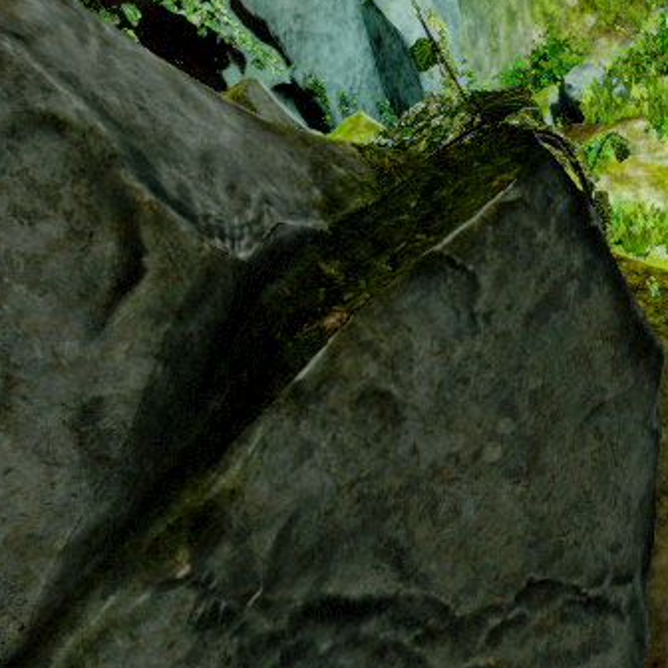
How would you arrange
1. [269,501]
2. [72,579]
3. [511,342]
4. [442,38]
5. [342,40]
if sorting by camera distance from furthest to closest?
[342,40]
[442,38]
[511,342]
[269,501]
[72,579]

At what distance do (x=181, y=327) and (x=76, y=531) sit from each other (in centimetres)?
45

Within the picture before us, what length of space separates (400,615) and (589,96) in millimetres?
9307

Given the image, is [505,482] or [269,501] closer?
[269,501]

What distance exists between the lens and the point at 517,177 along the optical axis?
1.73 m

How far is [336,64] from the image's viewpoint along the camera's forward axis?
43.7 feet

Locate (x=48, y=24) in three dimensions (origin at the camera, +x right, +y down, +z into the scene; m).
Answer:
(-0.56, -0.61, 1.41)

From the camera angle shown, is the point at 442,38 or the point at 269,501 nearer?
the point at 269,501

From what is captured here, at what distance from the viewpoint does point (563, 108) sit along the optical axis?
9.83 metres

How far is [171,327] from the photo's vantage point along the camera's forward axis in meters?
1.33

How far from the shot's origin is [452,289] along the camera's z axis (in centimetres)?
166

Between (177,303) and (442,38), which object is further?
(442,38)

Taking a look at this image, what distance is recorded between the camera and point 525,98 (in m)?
2.60

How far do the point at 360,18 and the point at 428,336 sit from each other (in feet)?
41.9

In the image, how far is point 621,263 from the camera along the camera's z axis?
5.58 meters

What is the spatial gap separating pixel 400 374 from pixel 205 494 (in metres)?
0.55

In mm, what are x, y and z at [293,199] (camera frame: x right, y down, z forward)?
(-104, -362, 1844)

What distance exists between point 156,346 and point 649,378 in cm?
178

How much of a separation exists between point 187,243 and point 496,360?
2.83ft

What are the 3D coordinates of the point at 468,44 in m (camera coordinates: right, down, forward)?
(2.74, -5.68, 13.21)

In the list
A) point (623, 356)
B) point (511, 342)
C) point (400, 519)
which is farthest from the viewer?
point (623, 356)

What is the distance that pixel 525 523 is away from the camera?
1.88 meters

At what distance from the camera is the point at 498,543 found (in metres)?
1.82
